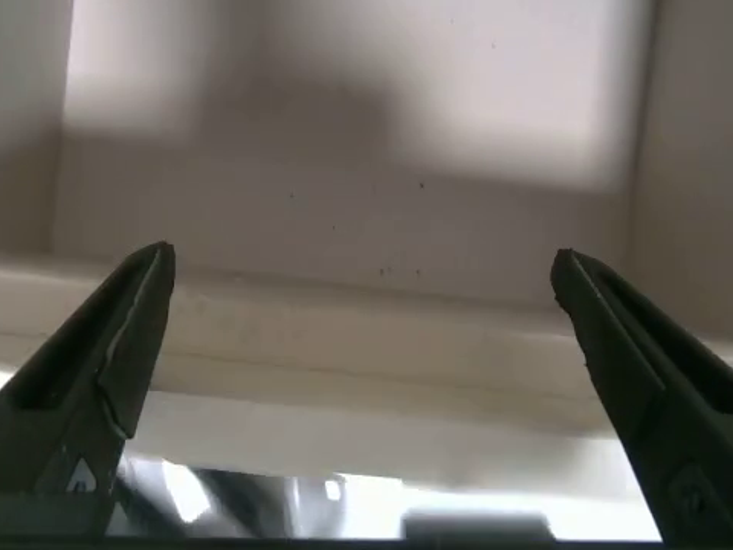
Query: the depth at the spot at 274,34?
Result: The spot at 274,34 sits about 269mm away.
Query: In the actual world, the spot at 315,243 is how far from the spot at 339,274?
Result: Roughly 22mm.
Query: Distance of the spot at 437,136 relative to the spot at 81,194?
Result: Best guess: 197mm.
